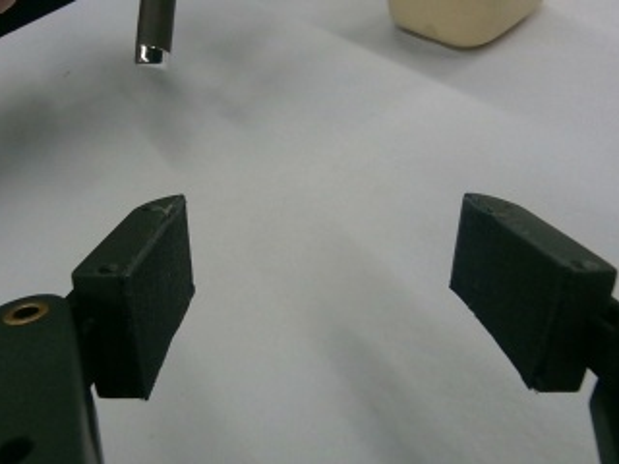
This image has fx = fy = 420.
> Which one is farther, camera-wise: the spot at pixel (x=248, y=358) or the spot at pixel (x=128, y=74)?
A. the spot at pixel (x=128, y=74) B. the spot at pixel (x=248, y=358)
A
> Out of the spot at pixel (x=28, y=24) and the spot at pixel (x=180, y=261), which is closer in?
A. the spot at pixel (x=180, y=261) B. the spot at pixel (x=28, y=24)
A
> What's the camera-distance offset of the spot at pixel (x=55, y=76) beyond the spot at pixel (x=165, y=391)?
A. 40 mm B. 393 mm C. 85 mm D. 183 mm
D
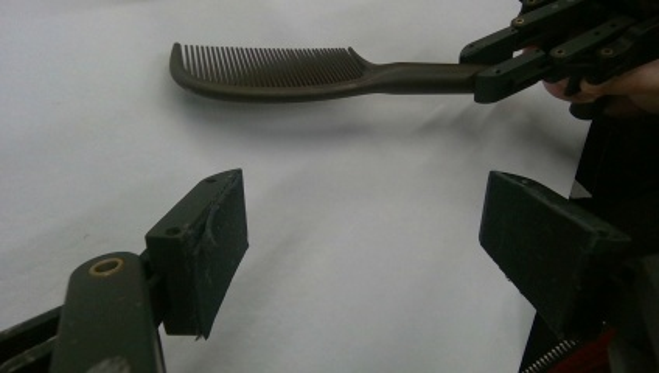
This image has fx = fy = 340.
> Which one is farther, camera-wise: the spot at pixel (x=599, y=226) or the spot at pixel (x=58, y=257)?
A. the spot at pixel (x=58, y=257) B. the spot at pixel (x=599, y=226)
A
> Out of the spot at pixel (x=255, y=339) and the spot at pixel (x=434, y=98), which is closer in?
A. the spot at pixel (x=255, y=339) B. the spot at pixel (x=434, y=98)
A
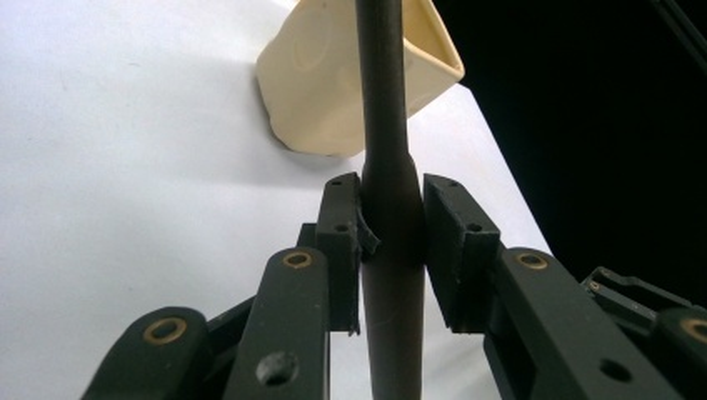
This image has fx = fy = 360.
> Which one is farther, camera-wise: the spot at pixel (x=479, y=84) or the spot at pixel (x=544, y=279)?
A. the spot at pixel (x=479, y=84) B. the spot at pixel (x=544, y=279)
A
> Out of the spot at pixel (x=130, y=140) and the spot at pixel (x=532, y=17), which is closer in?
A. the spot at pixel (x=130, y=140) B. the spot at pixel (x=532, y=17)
A
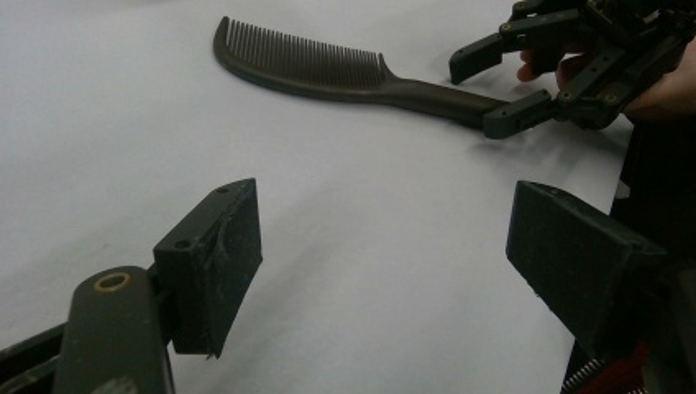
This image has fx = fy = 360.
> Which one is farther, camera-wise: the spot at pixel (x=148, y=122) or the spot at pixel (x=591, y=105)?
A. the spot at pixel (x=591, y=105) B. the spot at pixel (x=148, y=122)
A
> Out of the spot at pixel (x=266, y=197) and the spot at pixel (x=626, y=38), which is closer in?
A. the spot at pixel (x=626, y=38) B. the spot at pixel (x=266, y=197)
B
